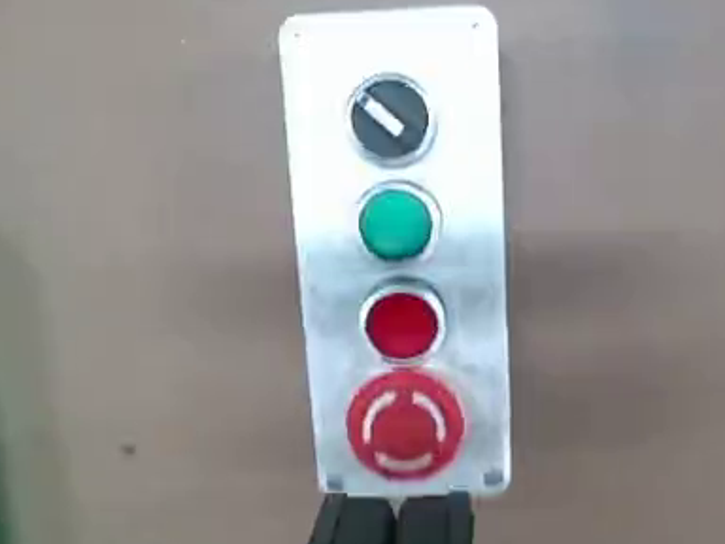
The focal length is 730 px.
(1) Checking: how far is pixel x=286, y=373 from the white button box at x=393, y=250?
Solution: 11.8 cm
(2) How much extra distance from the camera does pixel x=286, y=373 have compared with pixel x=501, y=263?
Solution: 8.9 cm
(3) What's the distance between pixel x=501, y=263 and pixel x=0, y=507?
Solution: 27.6 cm
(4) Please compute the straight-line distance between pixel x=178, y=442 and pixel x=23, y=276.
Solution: 10.1 cm
